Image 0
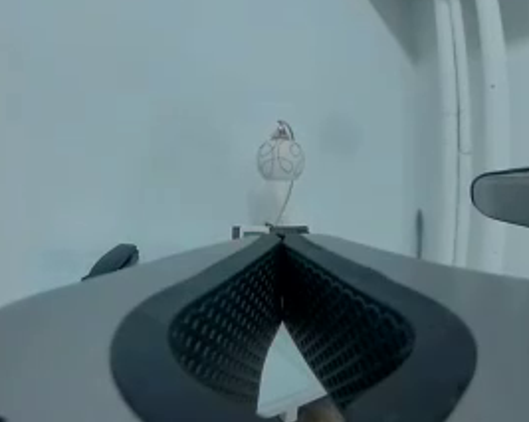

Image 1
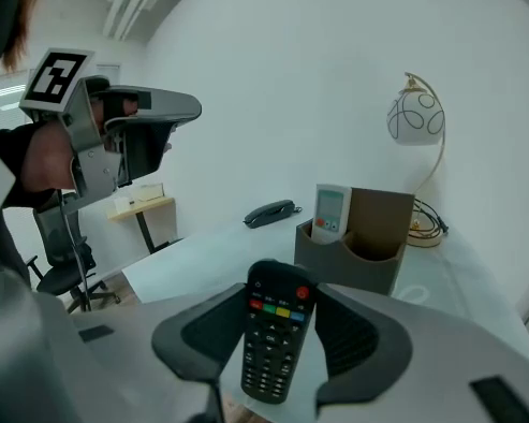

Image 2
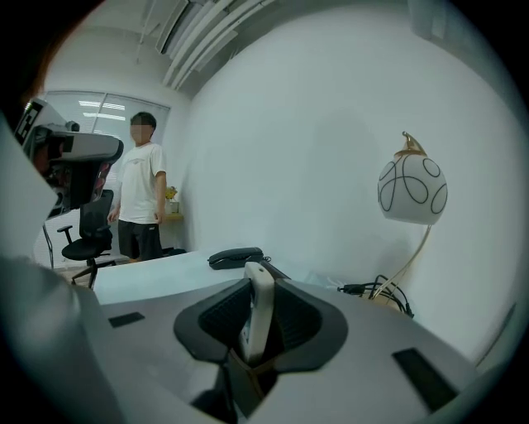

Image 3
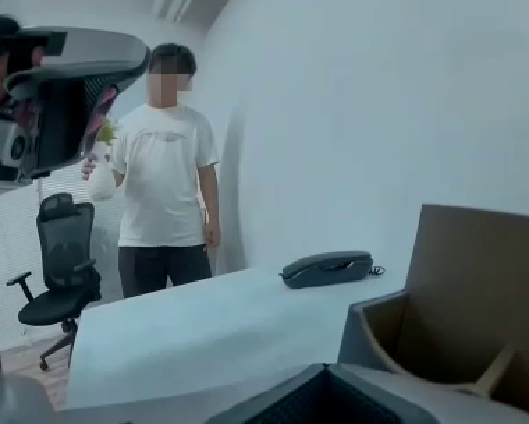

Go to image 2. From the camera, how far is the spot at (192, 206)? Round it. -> 113 cm
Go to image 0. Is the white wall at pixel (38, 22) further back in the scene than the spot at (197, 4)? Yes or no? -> no
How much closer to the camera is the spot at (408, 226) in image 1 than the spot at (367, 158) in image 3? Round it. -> 34 cm
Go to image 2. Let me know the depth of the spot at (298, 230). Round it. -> 47 cm
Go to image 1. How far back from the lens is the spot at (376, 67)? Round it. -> 34 cm
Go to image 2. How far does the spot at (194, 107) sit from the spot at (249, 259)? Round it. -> 208 cm
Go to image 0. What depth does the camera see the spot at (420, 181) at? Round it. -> 141 cm
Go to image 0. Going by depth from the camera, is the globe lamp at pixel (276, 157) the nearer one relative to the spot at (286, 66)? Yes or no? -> yes
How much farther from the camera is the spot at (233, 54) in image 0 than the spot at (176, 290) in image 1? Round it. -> 57 cm
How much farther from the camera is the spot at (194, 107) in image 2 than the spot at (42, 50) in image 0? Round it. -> 65 cm
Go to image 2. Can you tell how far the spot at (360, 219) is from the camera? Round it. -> 34 cm
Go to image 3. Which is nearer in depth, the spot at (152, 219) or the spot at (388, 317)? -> the spot at (388, 317)
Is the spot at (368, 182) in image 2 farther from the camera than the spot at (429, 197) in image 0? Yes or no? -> no
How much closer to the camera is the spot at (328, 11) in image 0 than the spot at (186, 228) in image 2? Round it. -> 26 cm
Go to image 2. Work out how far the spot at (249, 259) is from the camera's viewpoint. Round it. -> 41 cm
